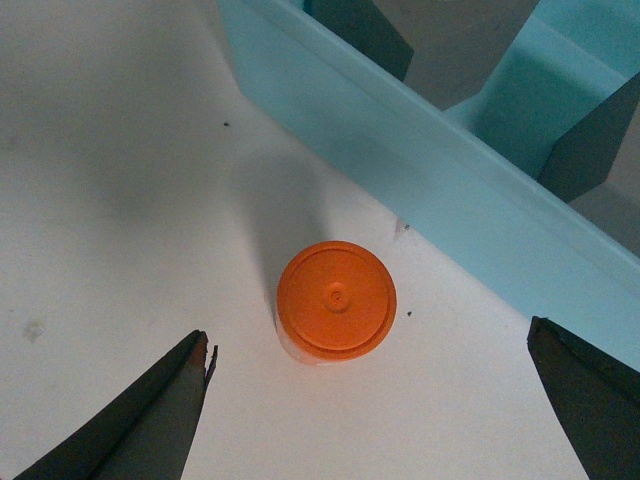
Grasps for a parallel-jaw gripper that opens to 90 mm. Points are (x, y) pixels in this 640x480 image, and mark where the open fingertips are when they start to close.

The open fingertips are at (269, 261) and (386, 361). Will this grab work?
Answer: Yes

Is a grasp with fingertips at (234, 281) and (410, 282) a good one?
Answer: Yes

